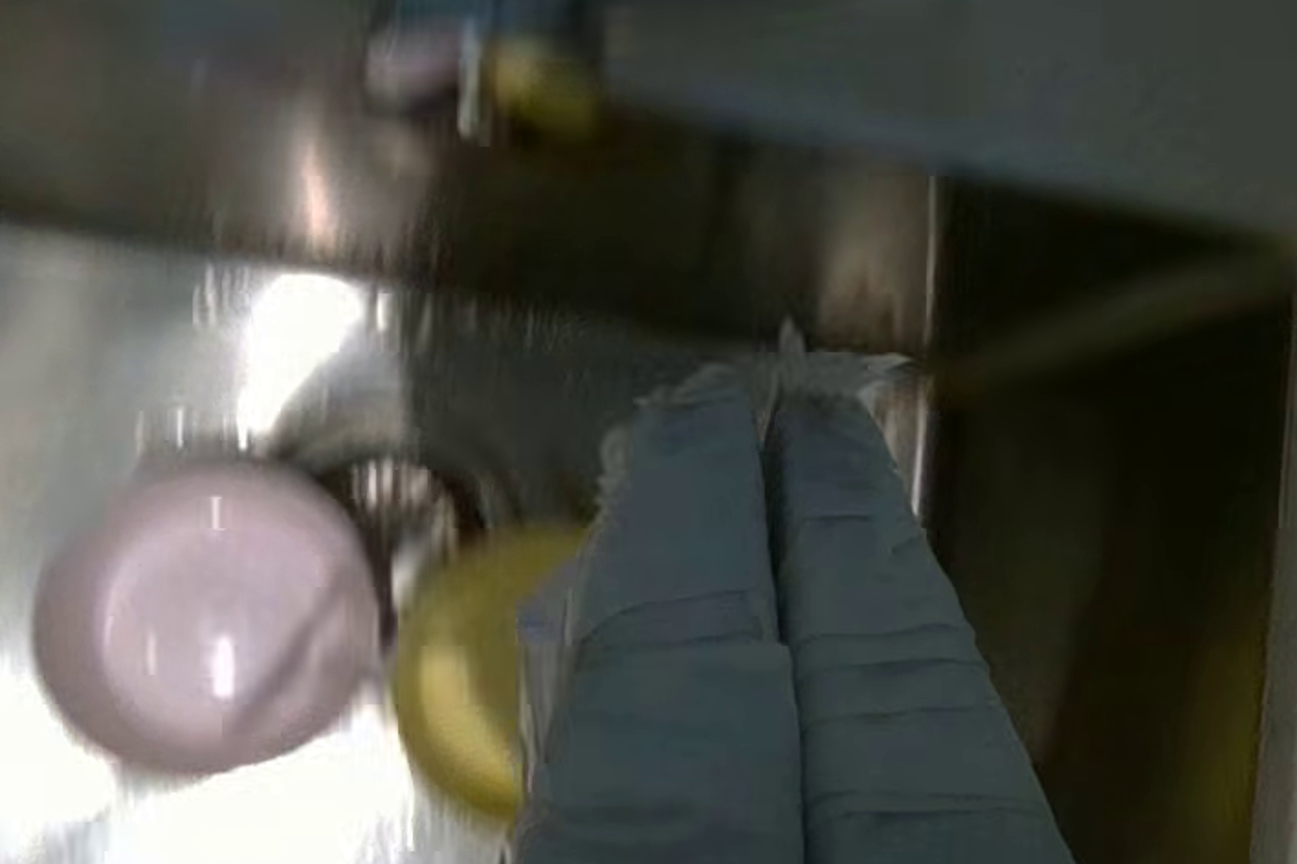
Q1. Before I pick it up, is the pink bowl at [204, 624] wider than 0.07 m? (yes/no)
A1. yes

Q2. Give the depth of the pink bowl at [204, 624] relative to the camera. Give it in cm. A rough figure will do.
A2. 46 cm

